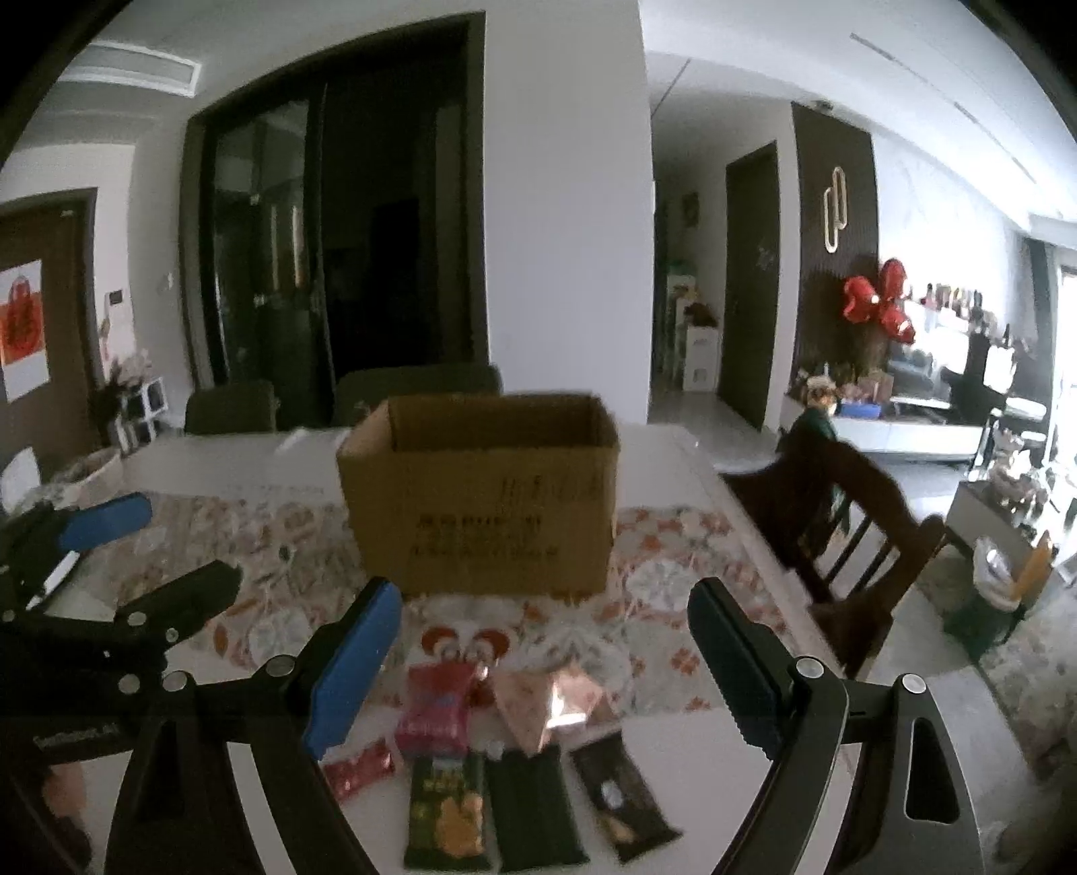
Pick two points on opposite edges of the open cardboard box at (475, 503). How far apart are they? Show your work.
Physical span ≈ 20.5 cm
Edges: (474, 596), (478, 394)
Span in pixels = √((478 - 474)² + (596 - 394)²) = 202 px
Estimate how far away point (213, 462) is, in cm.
66.0
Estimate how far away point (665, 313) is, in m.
3.753
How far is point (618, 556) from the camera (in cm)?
42.1
